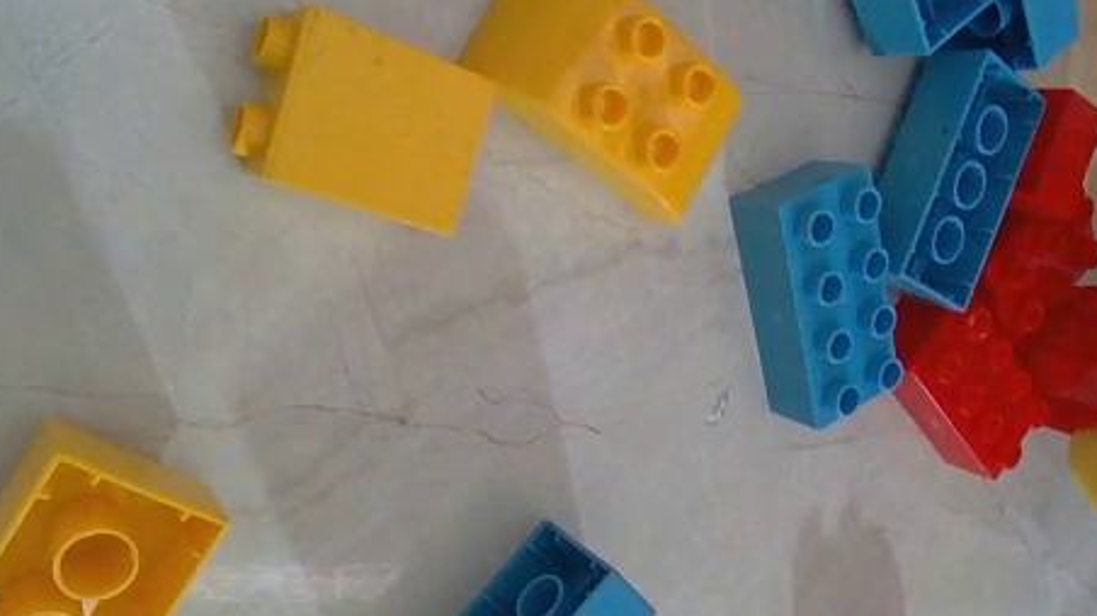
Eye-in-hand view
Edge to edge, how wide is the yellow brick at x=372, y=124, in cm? A gripper closing on the yellow brick at x=372, y=124 needs an opening of about 3.9 centimetres.
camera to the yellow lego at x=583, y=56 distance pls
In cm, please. The yellow lego at x=583, y=56 is at a depth of 19.0 centimetres.
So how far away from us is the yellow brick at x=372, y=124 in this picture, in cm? From the lens, the yellow brick at x=372, y=124 is about 17.4 centimetres away.
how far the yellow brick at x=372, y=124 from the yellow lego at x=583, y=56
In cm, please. The vector from the yellow brick at x=372, y=124 to the yellow lego at x=583, y=56 has a length of 4.5 centimetres.
